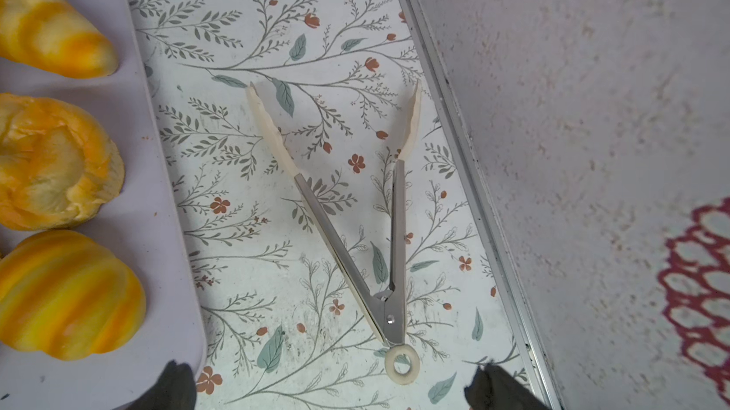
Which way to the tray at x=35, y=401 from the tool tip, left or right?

left

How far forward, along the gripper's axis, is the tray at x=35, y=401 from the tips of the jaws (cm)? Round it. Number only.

6

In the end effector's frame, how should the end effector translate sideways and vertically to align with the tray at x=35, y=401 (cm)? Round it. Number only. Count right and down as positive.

[-20, 11]

